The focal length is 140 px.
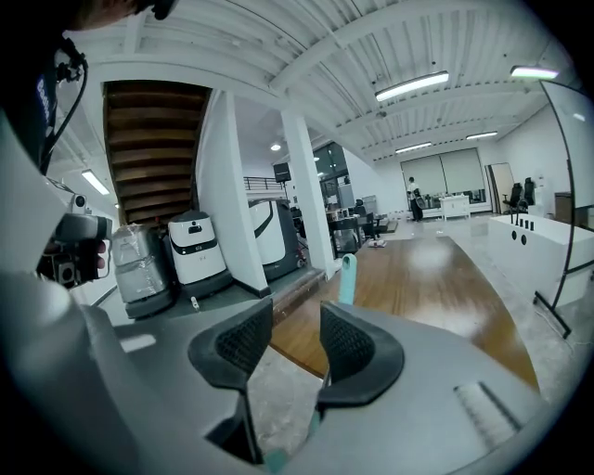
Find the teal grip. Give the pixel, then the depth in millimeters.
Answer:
[347,276], 192 millimeters

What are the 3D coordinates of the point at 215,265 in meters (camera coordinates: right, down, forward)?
(-1.034, 0.448, 1.610)

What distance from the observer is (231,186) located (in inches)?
50.03

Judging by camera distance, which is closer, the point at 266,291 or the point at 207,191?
the point at 266,291

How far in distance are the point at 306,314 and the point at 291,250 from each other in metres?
1.53

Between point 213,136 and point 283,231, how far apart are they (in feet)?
5.09

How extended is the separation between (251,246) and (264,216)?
0.51 metres

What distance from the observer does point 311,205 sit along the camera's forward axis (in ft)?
5.70

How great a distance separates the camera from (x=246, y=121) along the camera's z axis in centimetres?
470.5

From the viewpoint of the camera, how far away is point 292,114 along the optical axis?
5.227ft

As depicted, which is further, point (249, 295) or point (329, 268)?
point (329, 268)

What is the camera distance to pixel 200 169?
196.7cm

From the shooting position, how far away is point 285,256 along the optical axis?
182.1 centimetres

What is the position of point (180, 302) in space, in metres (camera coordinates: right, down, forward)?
(-1.465, 0.910, 1.343)

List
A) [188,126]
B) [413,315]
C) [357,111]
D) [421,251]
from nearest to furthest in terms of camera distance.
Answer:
[413,315] → [421,251] → [188,126] → [357,111]

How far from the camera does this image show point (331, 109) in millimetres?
2079

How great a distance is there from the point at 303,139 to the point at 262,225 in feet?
4.12

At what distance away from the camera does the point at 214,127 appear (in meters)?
1.39
